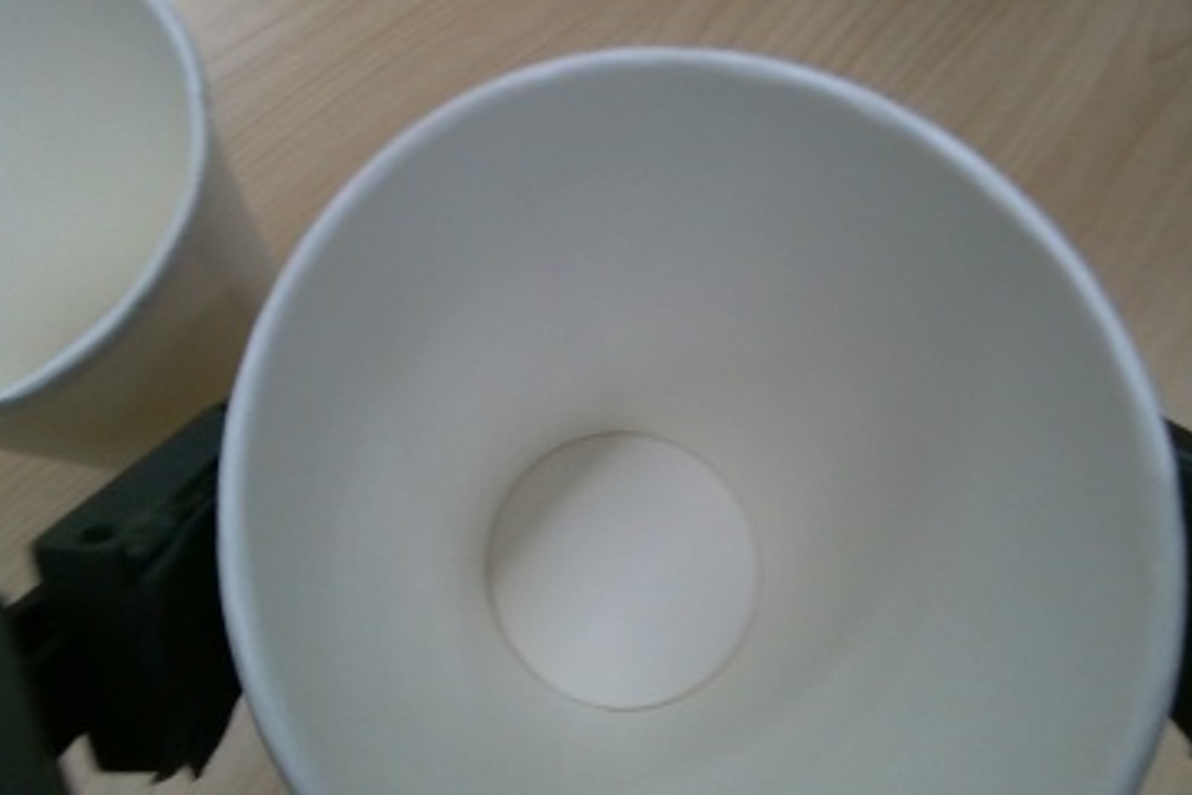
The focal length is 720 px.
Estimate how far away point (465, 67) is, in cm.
21.0
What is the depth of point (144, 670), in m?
0.060
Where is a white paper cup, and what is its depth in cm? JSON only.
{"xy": [700, 488], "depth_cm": 16.8}
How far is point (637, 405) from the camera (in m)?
0.155
